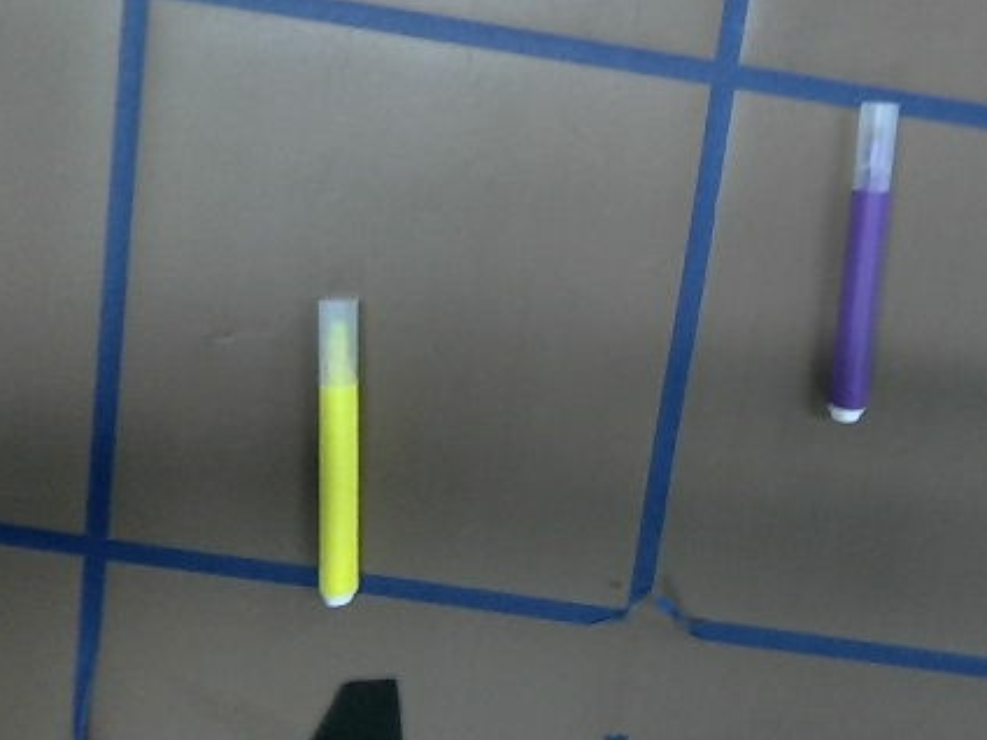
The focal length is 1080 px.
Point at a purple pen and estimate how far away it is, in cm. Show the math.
Pixel: (876, 115)
Opposite edges: (847, 423), (881, 103)
Span in the image = √((881 − 847)² + (423 − 103)²) = 322 px
Real span ≈ 13.3 cm
Distance = focal length × real span / span in the image = 1080 × 13.3 / 322 = 44.6 cm
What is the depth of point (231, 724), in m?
0.483
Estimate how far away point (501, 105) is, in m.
0.439
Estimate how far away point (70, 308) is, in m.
0.449
